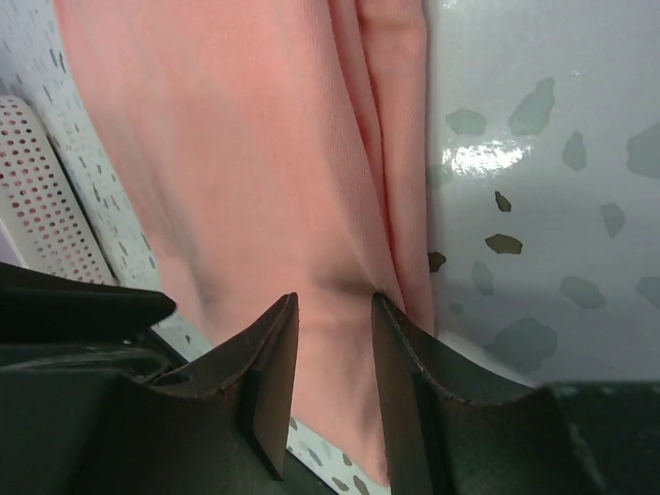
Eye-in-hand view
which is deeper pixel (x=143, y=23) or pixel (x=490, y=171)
Pixel (x=143, y=23)
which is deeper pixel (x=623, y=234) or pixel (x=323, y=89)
Pixel (x=323, y=89)
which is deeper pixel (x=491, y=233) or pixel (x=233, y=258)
Pixel (x=233, y=258)
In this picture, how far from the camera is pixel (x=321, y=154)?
128 mm
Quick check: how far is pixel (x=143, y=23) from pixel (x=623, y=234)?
208 mm
